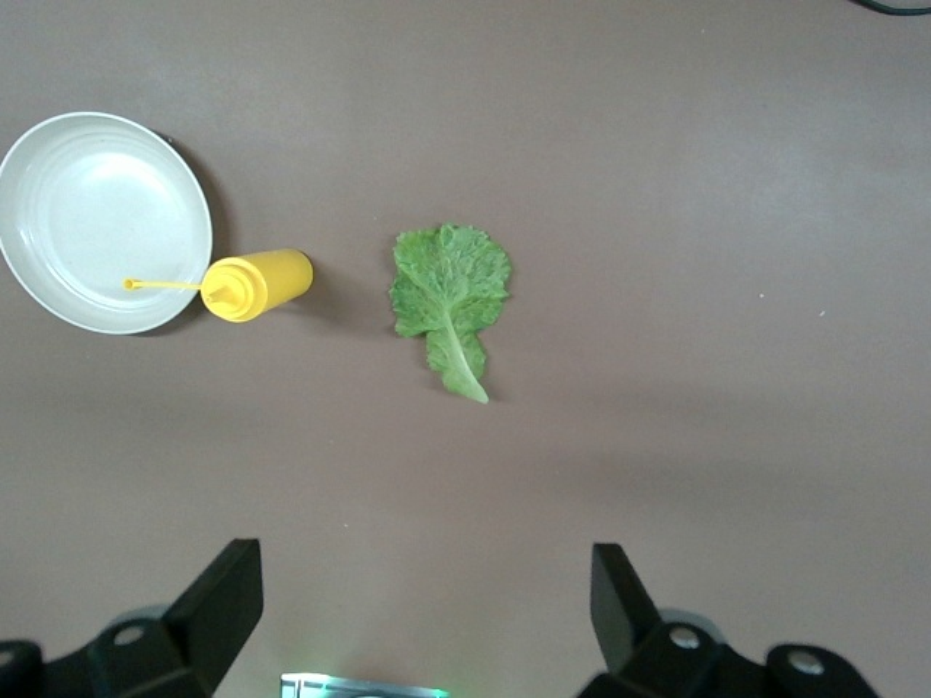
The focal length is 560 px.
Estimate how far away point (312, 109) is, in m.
0.513
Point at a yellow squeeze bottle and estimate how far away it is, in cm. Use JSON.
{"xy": [262, 282], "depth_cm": 41.4}
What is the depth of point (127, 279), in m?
0.514
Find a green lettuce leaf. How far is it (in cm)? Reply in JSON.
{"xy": [448, 291], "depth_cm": 53.0}
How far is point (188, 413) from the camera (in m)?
0.579
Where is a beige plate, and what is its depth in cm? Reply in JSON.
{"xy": [104, 218], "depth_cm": 52.9}
